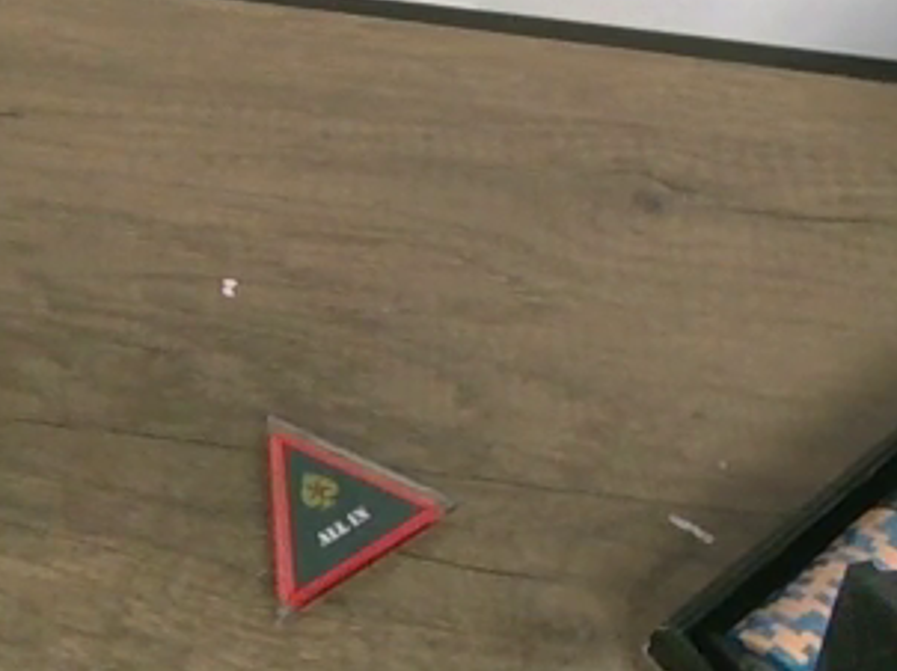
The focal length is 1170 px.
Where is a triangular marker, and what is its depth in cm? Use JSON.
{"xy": [343, 509], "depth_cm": 38.1}
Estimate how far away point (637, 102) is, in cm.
51.5
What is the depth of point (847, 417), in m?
0.417
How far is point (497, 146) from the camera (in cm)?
49.4
